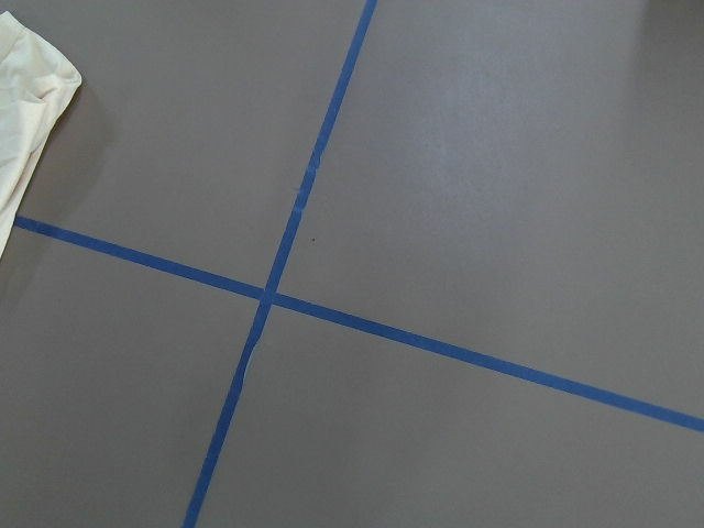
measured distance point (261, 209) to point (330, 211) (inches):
2
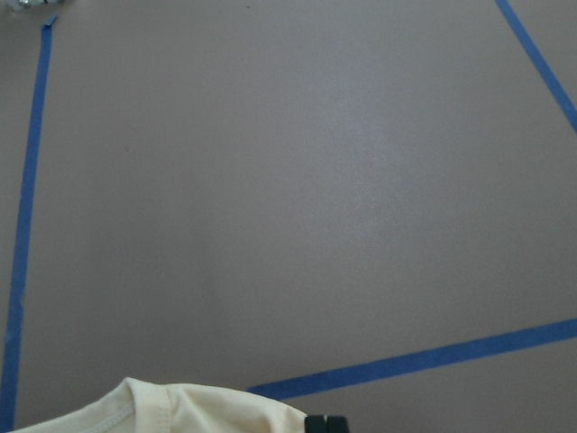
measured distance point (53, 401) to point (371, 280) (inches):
8
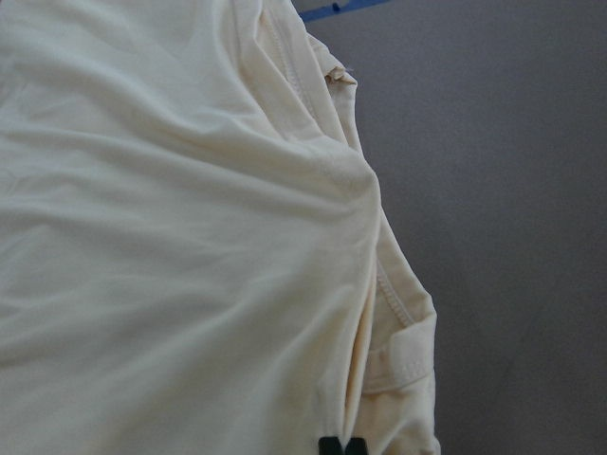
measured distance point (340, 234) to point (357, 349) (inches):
2
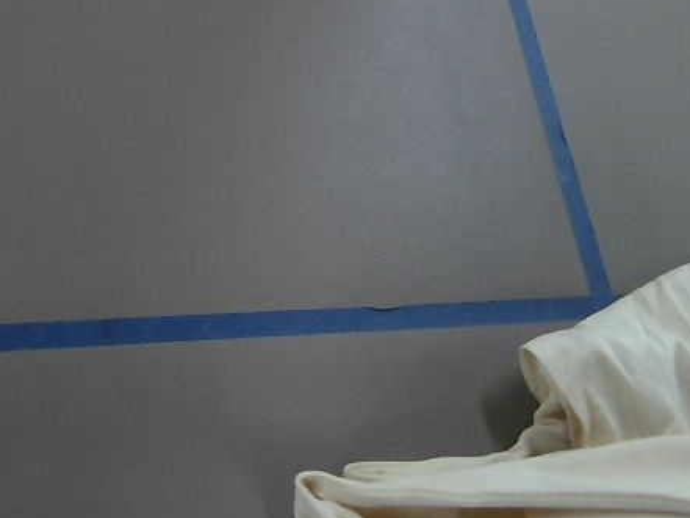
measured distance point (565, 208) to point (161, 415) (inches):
8
